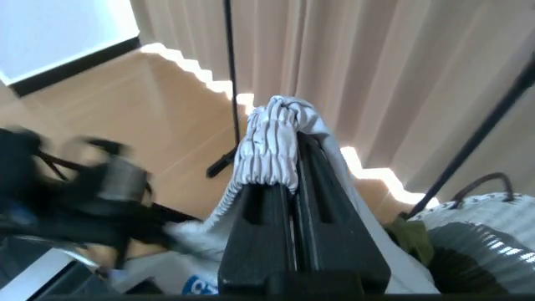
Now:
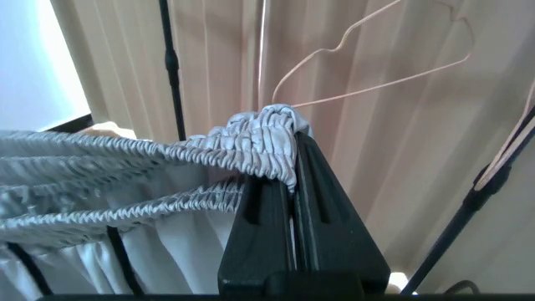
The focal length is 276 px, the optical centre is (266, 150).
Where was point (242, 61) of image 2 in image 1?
out of view
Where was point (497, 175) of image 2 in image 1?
out of view
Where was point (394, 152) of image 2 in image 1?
[444, 61]
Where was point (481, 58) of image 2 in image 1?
out of view
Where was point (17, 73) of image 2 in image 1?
out of view
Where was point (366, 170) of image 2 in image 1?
[410, 82]
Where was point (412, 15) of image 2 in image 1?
out of view
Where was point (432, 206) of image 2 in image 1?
[476, 121]
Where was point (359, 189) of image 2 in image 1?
[400, 104]
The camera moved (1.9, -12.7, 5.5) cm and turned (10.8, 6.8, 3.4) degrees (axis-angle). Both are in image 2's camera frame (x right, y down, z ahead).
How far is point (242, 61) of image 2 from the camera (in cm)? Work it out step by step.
In image 1: out of view, so can't triangulate
Estimated depth ≈ 85.0 cm
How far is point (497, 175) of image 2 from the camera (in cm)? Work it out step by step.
In image 1: out of view, so can't triangulate
Estimated depth ≈ 38.4 cm
